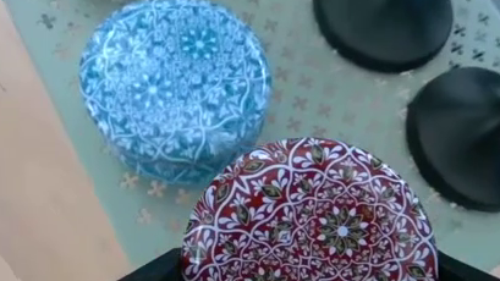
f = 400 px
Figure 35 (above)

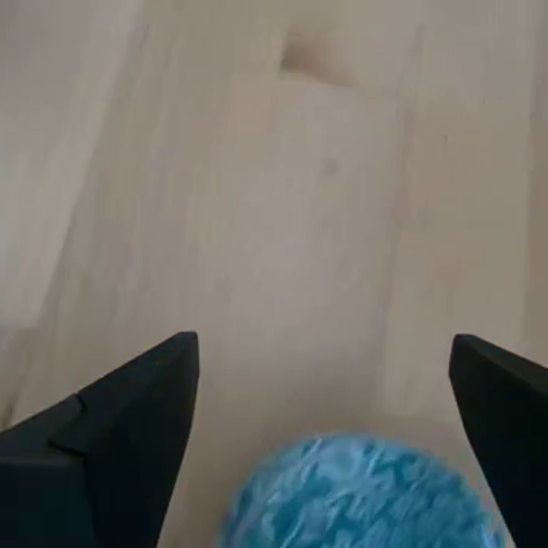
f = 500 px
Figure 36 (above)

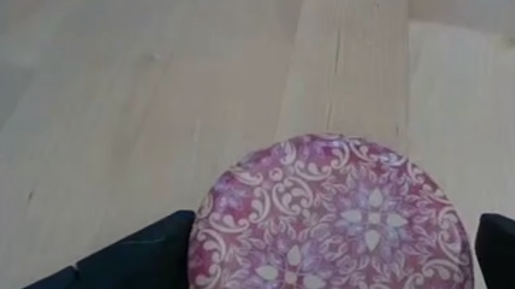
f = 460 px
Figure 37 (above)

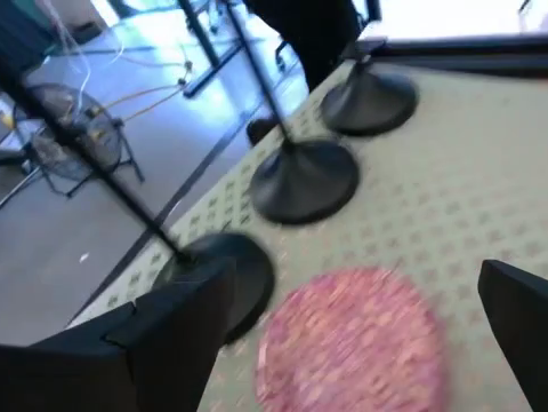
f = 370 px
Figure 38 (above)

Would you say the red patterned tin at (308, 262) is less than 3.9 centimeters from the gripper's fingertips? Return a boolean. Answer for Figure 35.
True
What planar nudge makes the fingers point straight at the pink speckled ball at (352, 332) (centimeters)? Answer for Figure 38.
You'd go 0.1 centimeters to the left and 2.0 centimeters down.
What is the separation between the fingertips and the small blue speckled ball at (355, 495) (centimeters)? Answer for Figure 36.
I'd put it at 2.9 centimeters.
